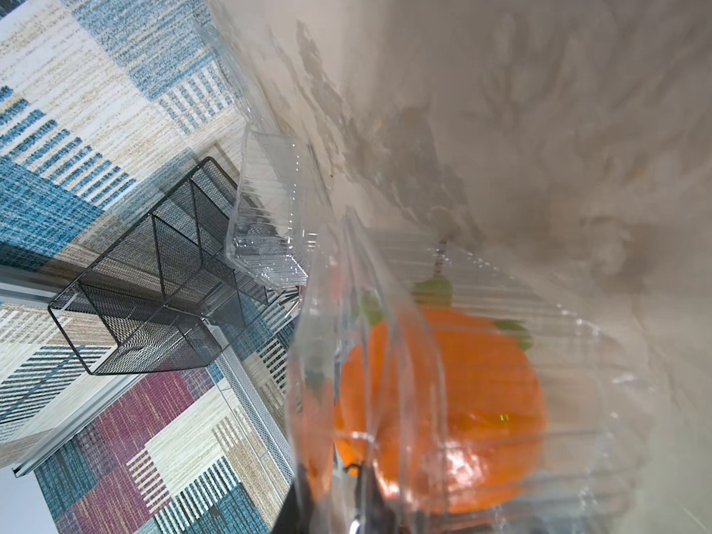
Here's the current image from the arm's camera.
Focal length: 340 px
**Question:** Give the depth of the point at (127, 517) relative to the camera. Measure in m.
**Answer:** 0.755 metres, roughly.

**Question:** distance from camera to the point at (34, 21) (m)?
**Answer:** The point at (34, 21) sits about 0.269 metres away.

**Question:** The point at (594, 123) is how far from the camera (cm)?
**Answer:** 8.4 centimetres or so.

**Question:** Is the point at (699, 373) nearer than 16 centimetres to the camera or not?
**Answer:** Yes.

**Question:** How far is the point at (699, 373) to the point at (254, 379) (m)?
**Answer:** It's about 0.834 metres.

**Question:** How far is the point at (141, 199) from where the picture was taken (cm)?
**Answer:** About 47.8 centimetres.

